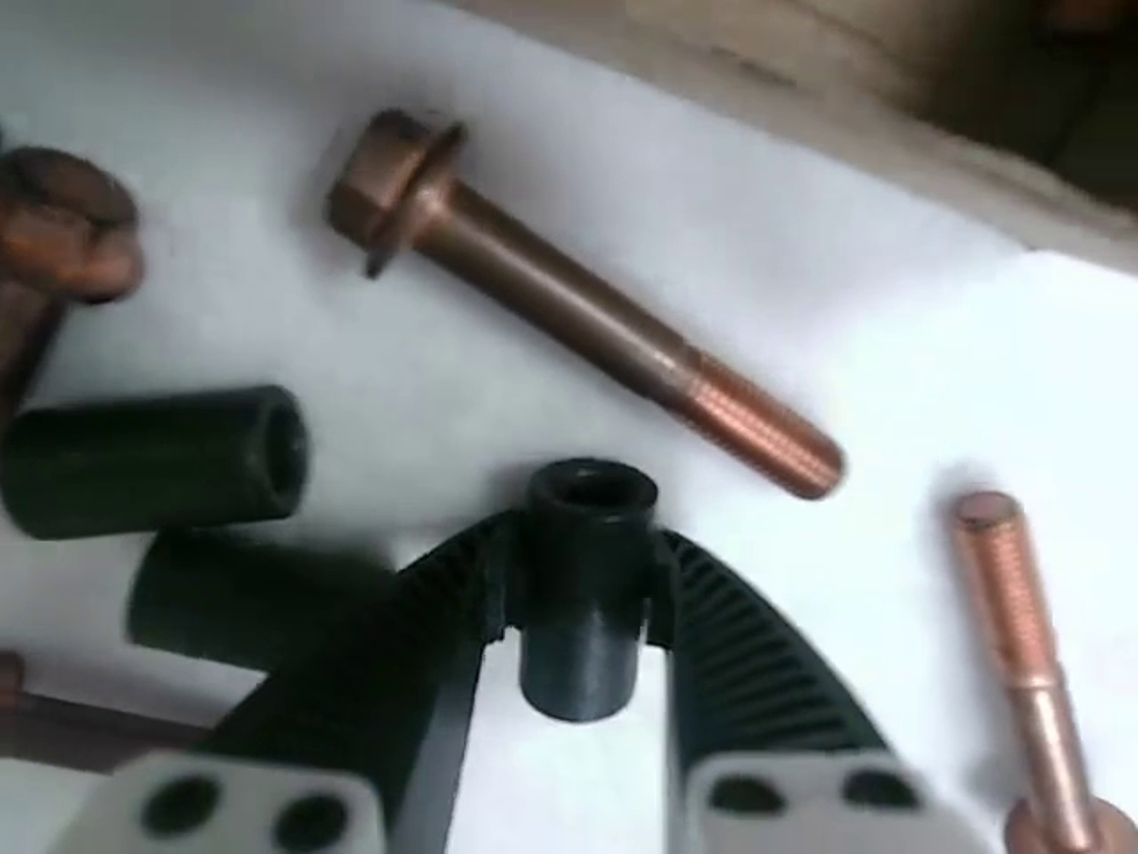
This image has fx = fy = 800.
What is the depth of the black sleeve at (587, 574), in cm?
12.5
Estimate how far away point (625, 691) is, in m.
0.126
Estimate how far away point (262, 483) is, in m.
0.112
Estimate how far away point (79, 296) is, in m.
0.107
